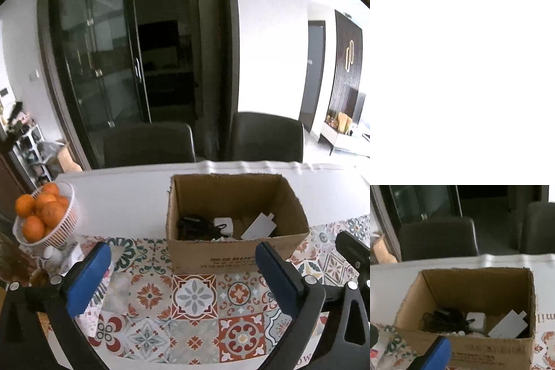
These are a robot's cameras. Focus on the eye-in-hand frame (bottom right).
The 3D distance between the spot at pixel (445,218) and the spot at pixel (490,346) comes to 56.8cm.
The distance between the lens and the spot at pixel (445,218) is 68.8cm.
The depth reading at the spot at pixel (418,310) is 36.9cm.
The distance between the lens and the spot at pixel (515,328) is 33.7cm.
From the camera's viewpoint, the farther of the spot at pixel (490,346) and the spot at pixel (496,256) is the spot at pixel (496,256).
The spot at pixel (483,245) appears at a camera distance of 197.0cm.
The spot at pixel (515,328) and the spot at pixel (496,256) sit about 32.3cm from each other.
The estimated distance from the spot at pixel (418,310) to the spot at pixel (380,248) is 162.8cm.
